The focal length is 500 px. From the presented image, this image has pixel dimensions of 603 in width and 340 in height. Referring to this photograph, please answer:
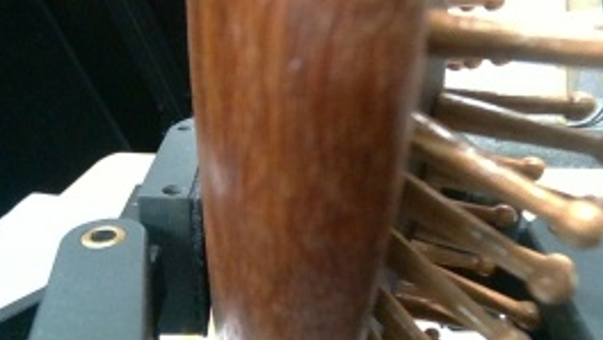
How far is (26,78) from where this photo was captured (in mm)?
1143

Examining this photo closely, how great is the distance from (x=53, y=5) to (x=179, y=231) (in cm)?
131.4

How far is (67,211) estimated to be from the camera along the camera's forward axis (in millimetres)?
459

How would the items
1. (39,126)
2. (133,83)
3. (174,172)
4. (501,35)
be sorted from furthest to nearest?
(133,83) → (39,126) → (174,172) → (501,35)

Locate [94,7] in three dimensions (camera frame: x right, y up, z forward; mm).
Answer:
(-539, 423, 1259)

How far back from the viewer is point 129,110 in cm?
138.6

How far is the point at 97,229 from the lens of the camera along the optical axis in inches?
3.05

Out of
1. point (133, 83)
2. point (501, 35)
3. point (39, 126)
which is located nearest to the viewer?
point (501, 35)

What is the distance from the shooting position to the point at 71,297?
63 millimetres

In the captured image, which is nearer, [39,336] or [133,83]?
[39,336]

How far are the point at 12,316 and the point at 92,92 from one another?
4.440ft

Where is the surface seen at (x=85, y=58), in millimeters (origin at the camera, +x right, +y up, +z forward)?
(-565, 293, 1263)

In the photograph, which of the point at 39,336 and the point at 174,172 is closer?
the point at 39,336

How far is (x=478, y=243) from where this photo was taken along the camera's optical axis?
0.218 feet

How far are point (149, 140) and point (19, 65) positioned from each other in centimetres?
42.4

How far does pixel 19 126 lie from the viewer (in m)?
1.14

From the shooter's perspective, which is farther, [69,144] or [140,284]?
[69,144]

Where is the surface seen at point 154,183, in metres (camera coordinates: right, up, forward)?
(-0.026, -0.002, 0.087)

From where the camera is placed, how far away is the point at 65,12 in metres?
1.21

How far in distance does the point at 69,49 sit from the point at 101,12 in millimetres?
134

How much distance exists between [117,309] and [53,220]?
446 mm

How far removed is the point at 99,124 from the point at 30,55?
0.25 metres

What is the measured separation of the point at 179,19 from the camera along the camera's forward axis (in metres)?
1.31
